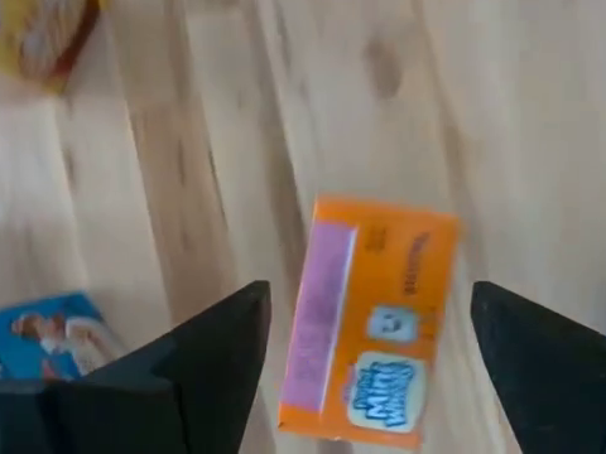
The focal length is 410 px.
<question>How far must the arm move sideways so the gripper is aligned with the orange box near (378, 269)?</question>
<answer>right 0.001 meters</answer>
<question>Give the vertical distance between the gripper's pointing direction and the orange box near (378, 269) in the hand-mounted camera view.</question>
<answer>up 0.004 meters</answer>
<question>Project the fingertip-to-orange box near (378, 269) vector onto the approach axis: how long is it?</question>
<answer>0.012 meters</answer>
